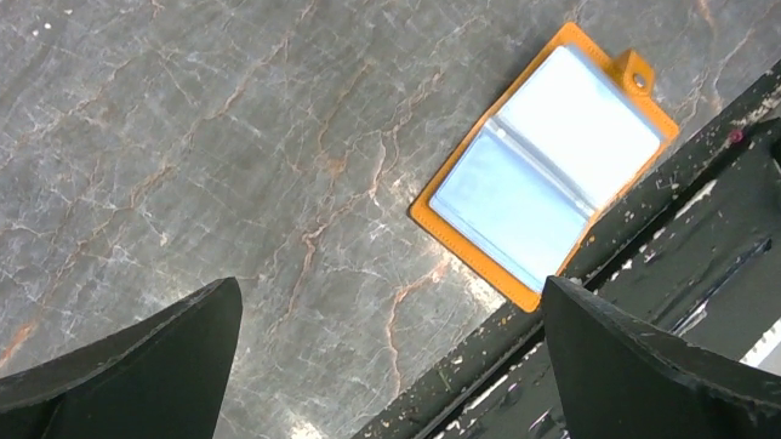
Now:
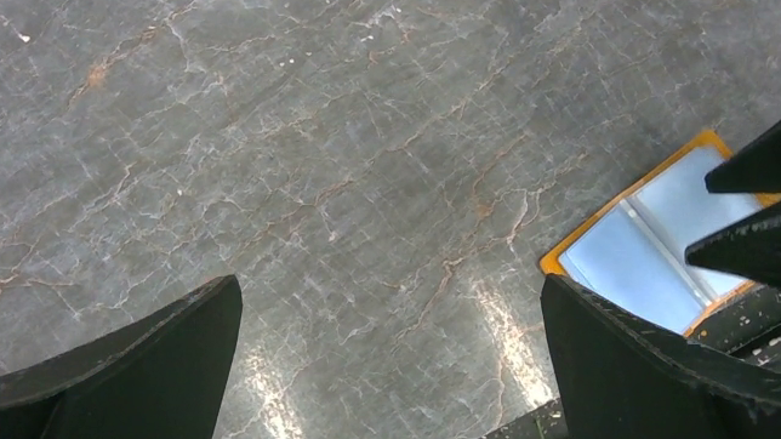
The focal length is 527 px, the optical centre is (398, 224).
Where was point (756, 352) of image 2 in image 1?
[642, 249]
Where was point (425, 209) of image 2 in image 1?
[267, 180]
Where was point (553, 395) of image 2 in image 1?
[450, 347]
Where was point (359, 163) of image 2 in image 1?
[174, 142]
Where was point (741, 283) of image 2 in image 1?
[624, 185]
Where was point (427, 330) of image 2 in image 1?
[300, 316]
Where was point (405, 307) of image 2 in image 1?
[270, 298]
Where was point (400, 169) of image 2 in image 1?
[226, 138]
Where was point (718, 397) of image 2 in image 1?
on the gripper
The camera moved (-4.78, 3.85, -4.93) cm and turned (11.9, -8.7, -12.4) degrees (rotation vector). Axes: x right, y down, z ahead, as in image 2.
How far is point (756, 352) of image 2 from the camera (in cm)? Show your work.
Same point in image 1: (642, 249)
Lens distortion: small
Corrected for the turn = (642, 249) rotated by (-11.9, 8.7, 12.4) degrees = (735, 438)
Disparity in y = 438 - 352 = 86 px
Pixels from centre = 438 - 224 = 214 px
Depth = (focal length * move down - pixels from centre * move ahead) / disparity = (527 * 3.85 - 214 * (-4.93)) / 86 = (2028.95 - (-1055.02)) / 86 = 3083.97 / 86 = 35.9 cm
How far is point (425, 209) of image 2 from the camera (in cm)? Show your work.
Same point in image 1: (267, 180)
Lens distortion: small
Corrected for the turn = (267, 180) rotated by (-11.9, 8.7, 12.4) degrees = (350, 271)
Disparity in x = 350 - 425 = -75 px
Pixels from centre = 350 - 398 = -48 px
Depth = (focal length * move right - pixels from centre * move ahead) / disparity = (527 * (-4.78) - (-48) * (-4.93)) / (-75) = (-2519.06 - 236.64) / (-75) = -2755.7 / (-75) = 36.7 cm
